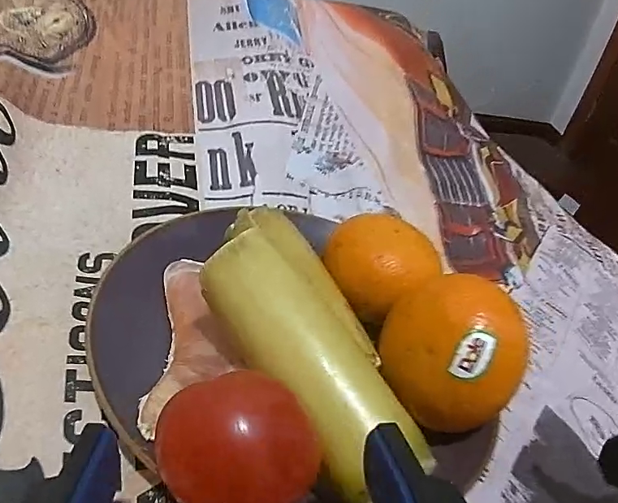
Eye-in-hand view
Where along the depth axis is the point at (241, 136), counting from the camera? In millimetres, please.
353
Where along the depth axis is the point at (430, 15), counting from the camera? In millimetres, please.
1448
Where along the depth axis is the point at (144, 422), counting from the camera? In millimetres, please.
160
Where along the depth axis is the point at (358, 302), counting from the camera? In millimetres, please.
234
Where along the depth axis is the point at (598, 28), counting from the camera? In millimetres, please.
1703
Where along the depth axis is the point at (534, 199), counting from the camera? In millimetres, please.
408
